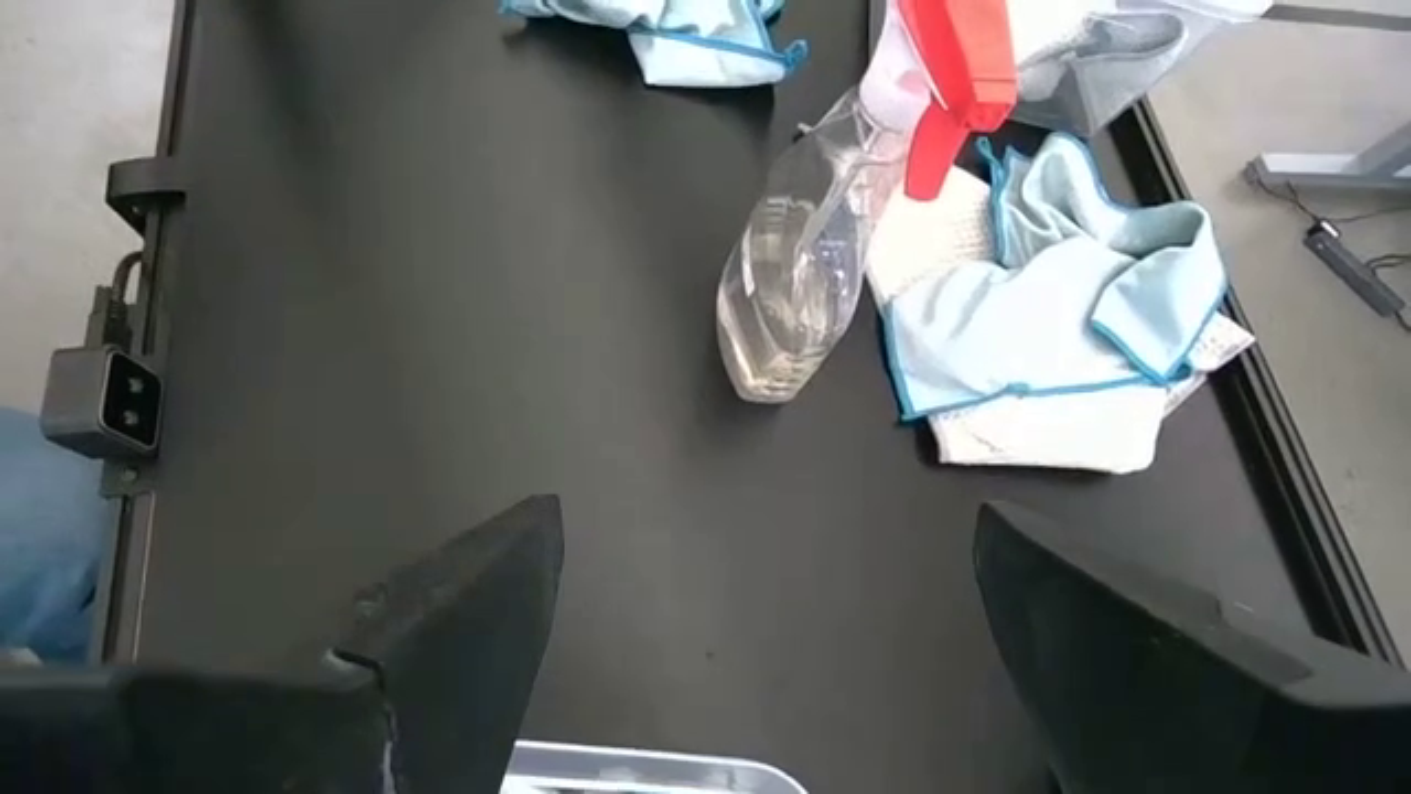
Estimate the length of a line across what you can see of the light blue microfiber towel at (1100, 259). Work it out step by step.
True span ~ 19.4 cm
Edge pixels: (914, 284), (1215, 244)
Span in the image = sqrt((1215 - 914)**2 + (284 - 244)**2) = 304 px
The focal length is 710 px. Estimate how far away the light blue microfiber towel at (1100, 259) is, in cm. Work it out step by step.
Depth = focal length * true span / span in the image = 710 * 19.4 / 304 = 45.3 cm
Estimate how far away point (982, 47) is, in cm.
22.4
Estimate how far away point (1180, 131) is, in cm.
195.1
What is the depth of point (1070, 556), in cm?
8.4
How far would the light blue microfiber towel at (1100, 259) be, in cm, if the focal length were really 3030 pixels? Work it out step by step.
Depth = focal length * true span / span in the image = 3030 * 19.4 / 304 = 193.4 cm
